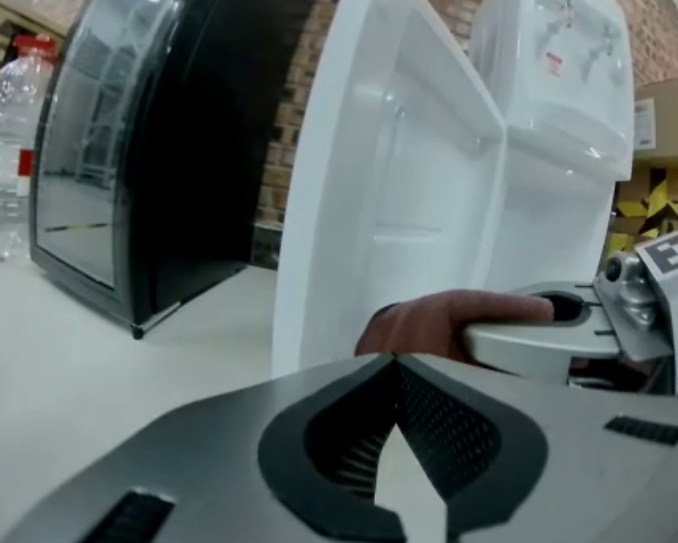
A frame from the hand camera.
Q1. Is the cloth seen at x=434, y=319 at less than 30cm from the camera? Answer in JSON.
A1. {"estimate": true}

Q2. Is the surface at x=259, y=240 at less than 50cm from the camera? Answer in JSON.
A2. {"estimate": false}

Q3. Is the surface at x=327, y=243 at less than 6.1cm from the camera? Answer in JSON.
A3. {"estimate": false}

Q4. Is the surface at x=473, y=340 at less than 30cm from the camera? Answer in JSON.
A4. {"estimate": true}

